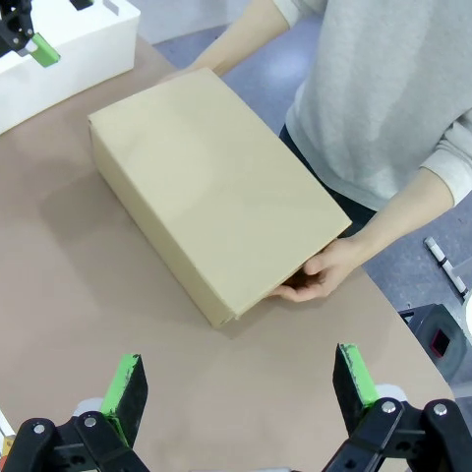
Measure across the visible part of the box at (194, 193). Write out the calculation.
True size ≈ 23.6 cm
Endpoints: (144, 232), (273, 134)
Size in pixels = √((273 − 144)² + (232 − 134)²) = 162 px
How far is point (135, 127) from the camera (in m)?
0.473
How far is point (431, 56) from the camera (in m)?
0.379
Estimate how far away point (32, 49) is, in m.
0.259
